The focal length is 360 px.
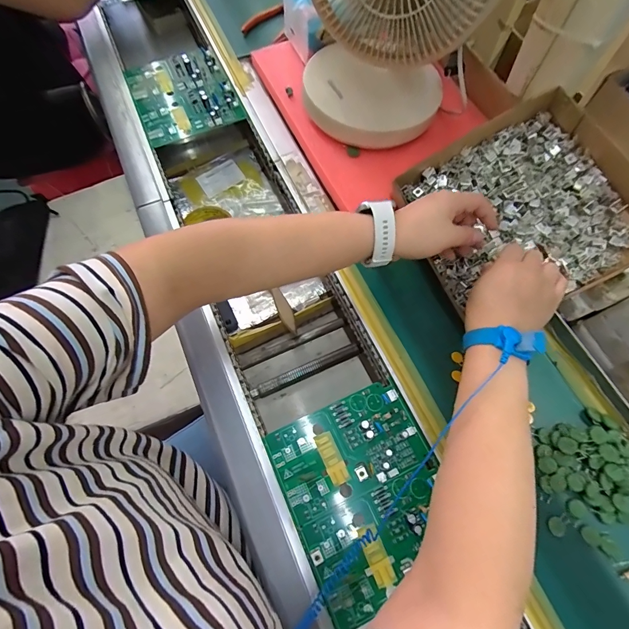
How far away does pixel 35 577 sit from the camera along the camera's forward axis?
185mm

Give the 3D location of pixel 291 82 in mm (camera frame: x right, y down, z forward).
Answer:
(-36, -353, 547)

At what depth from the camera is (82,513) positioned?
21.8cm

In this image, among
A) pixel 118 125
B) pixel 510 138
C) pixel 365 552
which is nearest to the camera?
pixel 365 552

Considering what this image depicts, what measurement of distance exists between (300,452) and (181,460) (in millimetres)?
123

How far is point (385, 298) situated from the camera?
528 mm

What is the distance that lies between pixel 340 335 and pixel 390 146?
0.923 ft

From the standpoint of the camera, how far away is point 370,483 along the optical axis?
1.230 feet

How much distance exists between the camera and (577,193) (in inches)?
16.29

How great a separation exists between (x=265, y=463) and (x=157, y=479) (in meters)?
0.120

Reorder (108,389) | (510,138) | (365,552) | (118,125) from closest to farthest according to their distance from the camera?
1. (108,389)
2. (365,552)
3. (510,138)
4. (118,125)

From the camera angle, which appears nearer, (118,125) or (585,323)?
(585,323)

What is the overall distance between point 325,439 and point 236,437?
9.8 centimetres

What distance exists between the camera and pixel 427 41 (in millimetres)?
391

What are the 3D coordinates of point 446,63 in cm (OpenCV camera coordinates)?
(18.5, -35.2, 50.6)

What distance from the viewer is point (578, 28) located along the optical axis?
1.286 ft

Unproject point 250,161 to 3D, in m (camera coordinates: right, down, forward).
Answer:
(-0.118, -0.276, 0.646)

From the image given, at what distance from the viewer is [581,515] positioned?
1.177 feet

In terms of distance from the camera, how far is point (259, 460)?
0.379 m

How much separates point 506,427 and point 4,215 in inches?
37.65

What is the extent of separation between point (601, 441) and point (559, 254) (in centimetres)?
20.3

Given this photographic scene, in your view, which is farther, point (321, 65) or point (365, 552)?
point (321, 65)

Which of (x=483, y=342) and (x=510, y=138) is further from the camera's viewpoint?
(x=510, y=138)
